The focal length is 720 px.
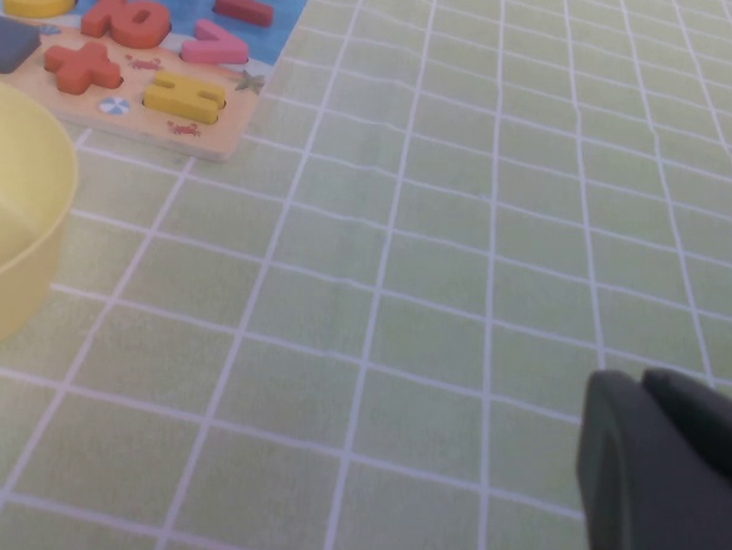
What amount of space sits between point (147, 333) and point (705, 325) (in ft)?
0.806

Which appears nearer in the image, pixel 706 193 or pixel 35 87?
pixel 35 87

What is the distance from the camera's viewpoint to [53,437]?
24.0 cm

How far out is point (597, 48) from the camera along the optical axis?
0.515 metres

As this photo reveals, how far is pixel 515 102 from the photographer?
17.54 inches

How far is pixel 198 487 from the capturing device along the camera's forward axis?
235 millimetres

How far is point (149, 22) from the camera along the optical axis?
1.341 feet

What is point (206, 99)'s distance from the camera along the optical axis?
369mm

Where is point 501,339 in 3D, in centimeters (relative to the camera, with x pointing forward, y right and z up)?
(30.5, 5.7, -2.7)

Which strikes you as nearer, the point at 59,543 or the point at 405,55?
the point at 59,543

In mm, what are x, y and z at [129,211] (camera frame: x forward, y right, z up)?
(320, -105, 28)

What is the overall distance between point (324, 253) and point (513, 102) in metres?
0.190

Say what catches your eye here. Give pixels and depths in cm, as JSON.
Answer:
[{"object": "yellow bowl", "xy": [25, 217], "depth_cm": 30.6}]

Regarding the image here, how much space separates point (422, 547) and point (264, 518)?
0.171ft

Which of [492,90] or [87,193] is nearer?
[87,193]

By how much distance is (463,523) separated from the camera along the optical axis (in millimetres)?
243

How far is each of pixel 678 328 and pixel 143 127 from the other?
0.271m

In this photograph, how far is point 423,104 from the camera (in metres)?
0.426
